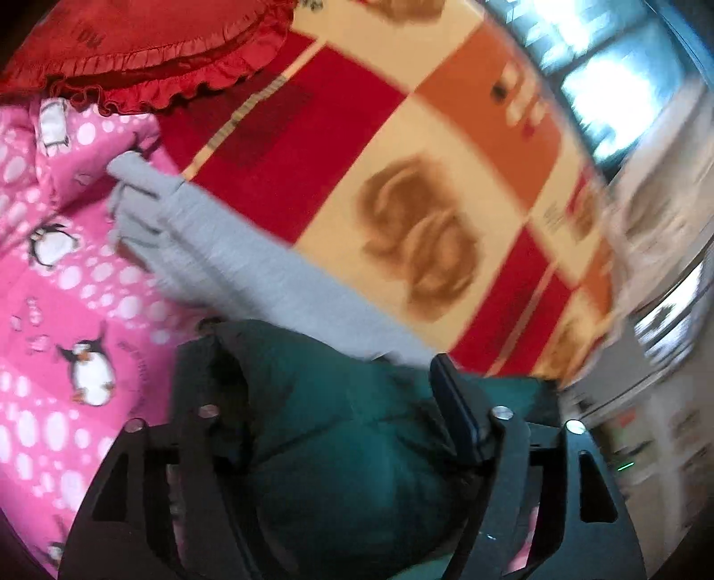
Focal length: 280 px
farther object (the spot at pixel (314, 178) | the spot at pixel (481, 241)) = the spot at pixel (481, 241)
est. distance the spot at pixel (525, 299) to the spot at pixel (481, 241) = 0.169m
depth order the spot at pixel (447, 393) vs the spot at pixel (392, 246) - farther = the spot at pixel (392, 246)
